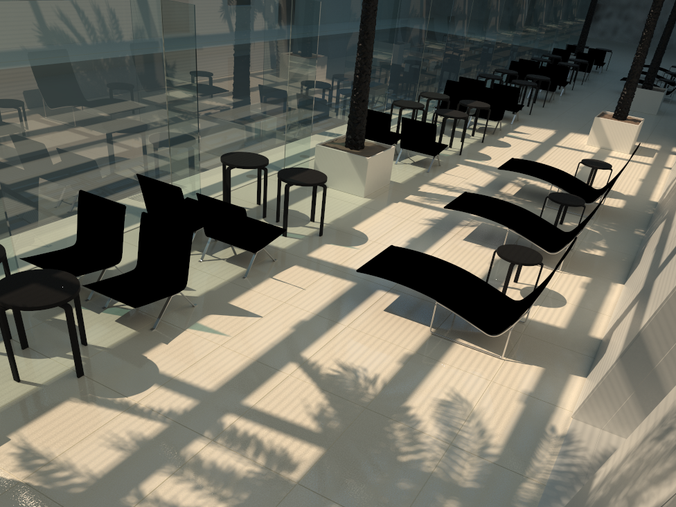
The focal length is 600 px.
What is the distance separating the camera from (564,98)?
20978 millimetres

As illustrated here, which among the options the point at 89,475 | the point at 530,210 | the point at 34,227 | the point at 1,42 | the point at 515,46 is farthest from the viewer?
the point at 515,46

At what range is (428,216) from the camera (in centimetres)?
986

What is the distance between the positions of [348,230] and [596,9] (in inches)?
1550

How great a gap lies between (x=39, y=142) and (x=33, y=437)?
3.52 m

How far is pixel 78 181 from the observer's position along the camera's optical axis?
733 cm

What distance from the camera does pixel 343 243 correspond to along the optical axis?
8.56 m

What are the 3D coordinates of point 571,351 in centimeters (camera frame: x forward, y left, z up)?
(652, -254, -106)

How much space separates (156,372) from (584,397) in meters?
3.93

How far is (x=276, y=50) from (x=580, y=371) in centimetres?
678

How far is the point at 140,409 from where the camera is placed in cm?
496

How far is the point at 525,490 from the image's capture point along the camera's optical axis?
14.8 feet

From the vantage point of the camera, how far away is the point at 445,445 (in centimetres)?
491

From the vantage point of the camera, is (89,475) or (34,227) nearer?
(89,475)

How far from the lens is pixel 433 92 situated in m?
15.0

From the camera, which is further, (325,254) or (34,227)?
(325,254)

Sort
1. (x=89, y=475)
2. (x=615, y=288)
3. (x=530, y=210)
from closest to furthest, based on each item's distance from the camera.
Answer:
(x=89, y=475), (x=615, y=288), (x=530, y=210)

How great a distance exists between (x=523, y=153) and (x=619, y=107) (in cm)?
308

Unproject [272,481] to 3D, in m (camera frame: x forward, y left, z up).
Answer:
(4.35, 0.50, -1.71)

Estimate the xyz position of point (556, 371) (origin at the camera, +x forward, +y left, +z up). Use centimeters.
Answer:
(613, -226, -121)

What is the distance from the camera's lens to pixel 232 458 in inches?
178

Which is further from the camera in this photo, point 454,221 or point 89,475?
point 454,221

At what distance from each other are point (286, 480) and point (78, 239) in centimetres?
416
